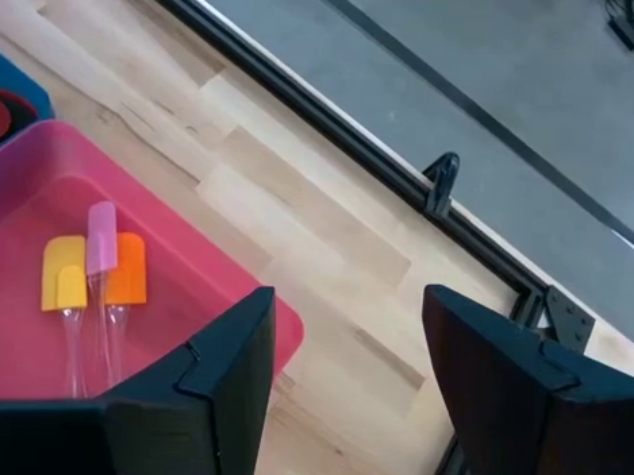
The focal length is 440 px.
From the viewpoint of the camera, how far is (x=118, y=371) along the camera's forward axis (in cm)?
34.1

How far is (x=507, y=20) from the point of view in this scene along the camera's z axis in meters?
1.98

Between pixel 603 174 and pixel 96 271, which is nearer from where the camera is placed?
pixel 96 271

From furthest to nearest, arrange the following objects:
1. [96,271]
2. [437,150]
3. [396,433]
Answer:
[437,150], [396,433], [96,271]

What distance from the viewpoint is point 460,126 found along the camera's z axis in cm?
167.5

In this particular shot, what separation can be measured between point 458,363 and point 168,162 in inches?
14.65

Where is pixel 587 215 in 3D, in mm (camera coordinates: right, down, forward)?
(1057, -88, 1707)

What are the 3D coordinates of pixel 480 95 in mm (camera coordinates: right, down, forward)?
(661, -577, 1765)

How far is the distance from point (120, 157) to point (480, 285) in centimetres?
37.5

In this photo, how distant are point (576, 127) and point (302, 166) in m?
1.85

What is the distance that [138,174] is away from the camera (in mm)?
396

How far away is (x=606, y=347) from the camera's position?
0.47 meters

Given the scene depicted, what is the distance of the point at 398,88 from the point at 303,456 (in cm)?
152.2

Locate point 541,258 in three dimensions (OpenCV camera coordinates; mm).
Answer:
(804, 74, 1570)

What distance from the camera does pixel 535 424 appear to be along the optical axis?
0.212ft

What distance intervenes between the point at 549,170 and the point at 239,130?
1.64 m

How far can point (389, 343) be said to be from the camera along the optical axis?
412 millimetres

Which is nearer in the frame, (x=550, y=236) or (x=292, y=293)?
(x=292, y=293)

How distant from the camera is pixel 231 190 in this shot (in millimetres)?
417

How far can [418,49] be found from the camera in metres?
1.76

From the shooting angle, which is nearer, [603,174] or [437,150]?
[437,150]

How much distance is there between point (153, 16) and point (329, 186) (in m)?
0.26

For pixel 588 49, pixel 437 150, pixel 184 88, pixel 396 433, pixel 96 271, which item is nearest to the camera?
pixel 96 271
